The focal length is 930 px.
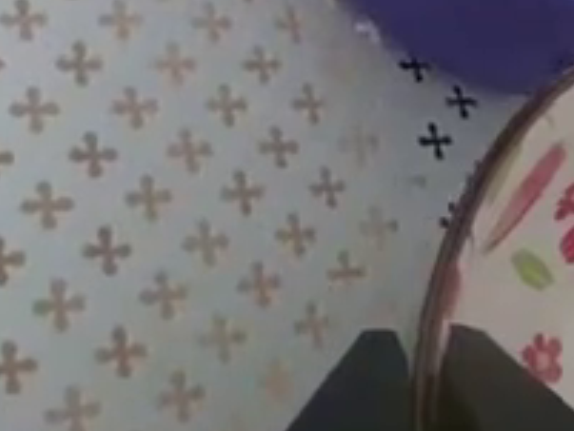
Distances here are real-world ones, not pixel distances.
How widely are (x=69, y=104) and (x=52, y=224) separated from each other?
0.021 m

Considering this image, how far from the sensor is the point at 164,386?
14.3cm

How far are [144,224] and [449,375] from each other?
0.245 ft

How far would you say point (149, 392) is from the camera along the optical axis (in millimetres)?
142

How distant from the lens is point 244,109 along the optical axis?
0.538ft

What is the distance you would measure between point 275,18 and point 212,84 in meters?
0.019

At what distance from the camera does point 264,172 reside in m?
0.161

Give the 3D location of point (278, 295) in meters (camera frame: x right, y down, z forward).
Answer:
(-0.001, 0.013, 0.155)

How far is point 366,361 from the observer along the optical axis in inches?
3.74

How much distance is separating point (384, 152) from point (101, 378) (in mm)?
65

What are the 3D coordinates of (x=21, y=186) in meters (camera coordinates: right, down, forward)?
(-0.041, -0.004, 0.148)

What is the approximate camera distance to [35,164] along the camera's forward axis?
150mm

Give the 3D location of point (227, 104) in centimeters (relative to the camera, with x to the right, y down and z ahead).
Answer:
(-1.0, -1.9, 16.3)

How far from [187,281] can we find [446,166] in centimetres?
5.8

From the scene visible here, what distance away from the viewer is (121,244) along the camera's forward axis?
15.0 centimetres

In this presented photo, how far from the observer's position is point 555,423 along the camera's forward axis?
7.9cm

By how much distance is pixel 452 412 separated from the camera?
0.086 metres
